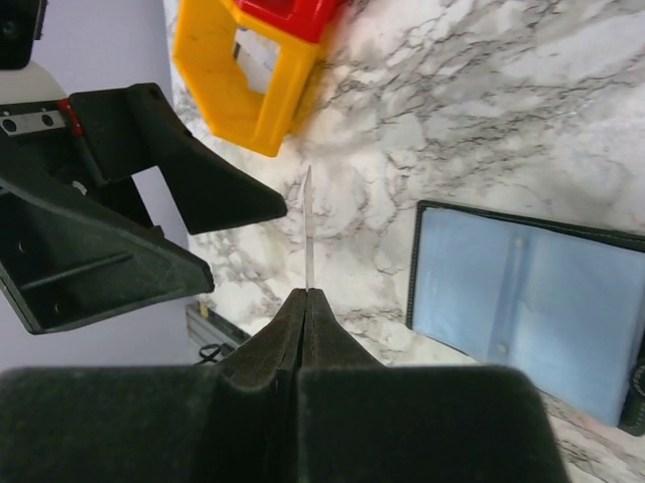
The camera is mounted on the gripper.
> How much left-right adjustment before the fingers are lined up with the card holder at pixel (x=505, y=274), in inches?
right 4.7 in
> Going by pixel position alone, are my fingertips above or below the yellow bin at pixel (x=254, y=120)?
below
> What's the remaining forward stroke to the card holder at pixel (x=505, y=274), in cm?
approximately 6.2 cm
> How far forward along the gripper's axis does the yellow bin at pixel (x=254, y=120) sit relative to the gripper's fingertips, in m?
approximately 0.287 m
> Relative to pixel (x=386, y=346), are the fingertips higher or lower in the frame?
higher
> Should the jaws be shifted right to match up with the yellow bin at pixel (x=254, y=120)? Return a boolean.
false
